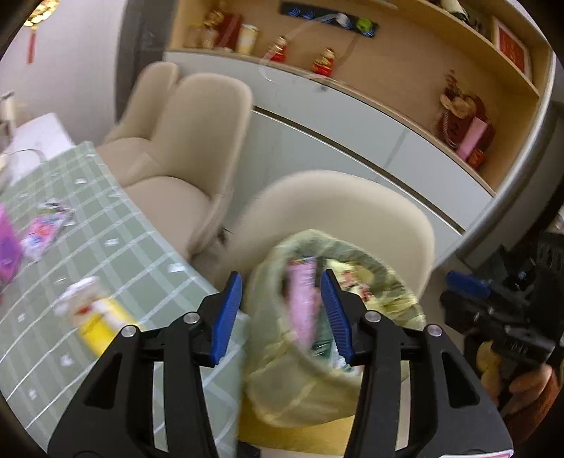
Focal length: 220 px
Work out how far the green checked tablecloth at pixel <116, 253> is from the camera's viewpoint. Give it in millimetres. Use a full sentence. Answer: The green checked tablecloth at pixel <116, 253> is at a depth of 222mm.
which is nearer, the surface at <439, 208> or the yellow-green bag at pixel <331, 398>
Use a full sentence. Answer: In the comparison between the surface at <439, 208> and the yellow-green bag at pixel <331, 398>, the closer to the camera is the yellow-green bag at pixel <331, 398>.
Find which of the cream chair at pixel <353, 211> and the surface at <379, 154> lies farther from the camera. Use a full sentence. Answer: Of the cream chair at pixel <353, 211> and the surface at <379, 154>, the one farther from the camera is the surface at <379, 154>.
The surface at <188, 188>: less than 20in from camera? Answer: No.
